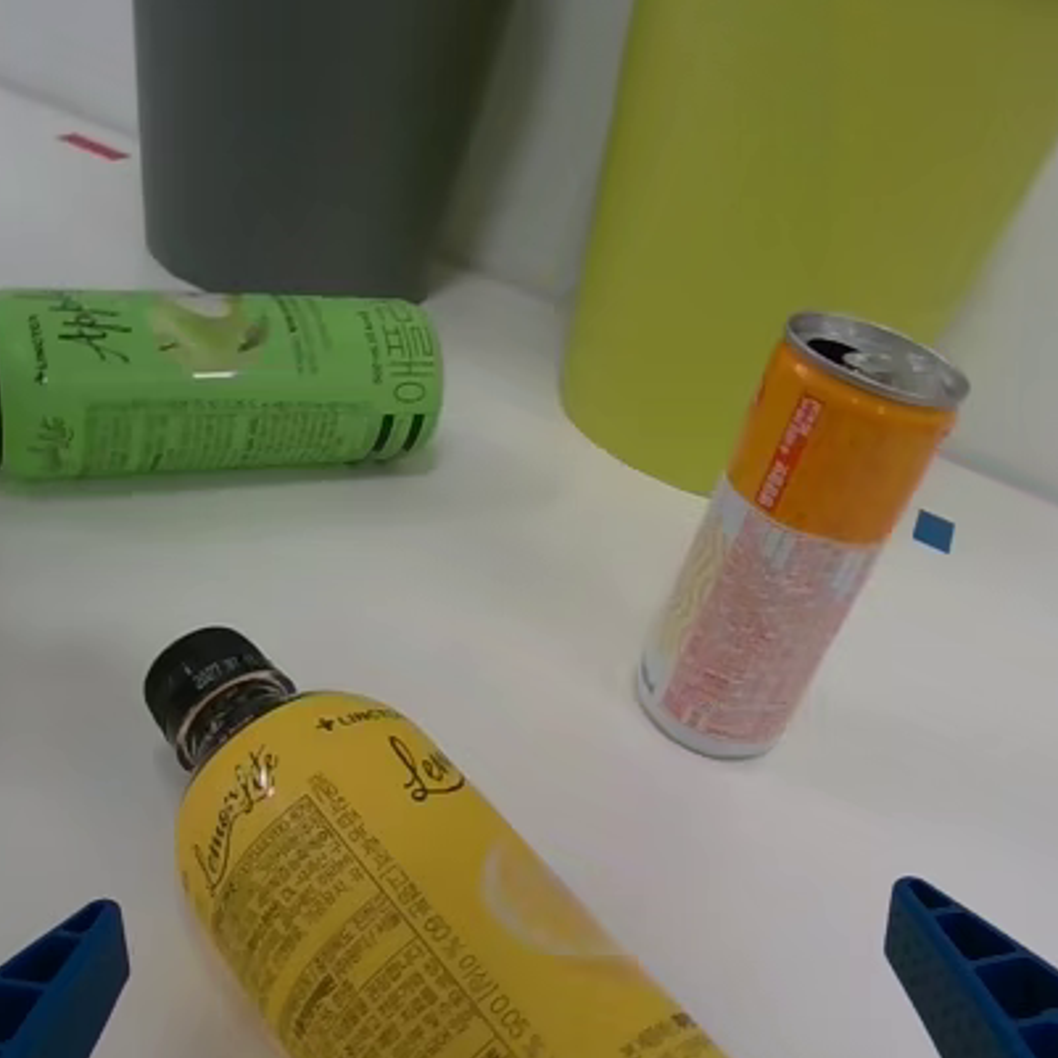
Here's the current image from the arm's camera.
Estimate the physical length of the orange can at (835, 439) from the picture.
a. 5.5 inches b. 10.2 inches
a
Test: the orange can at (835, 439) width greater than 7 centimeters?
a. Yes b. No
b
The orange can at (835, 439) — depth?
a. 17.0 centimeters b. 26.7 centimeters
b
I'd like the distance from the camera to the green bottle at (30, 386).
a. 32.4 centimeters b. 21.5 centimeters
a
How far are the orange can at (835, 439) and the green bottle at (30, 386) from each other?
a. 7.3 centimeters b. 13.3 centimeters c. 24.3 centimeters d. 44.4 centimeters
c
